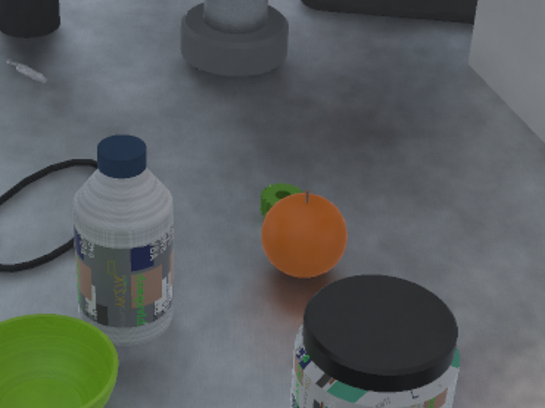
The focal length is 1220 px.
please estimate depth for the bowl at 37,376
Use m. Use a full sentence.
Along the camera's viewing axis, the bowl at 37,376 is 0.757 m out.
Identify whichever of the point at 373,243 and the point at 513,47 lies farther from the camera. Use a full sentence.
Looking at the point at 373,243 and the point at 513,47, the one further back is the point at 513,47.
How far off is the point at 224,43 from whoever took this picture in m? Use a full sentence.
The camera sees the point at 224,43 at a depth of 1.075 m.
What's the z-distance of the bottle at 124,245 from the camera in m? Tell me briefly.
The scene depth at the bottle at 124,245 is 0.747 m.
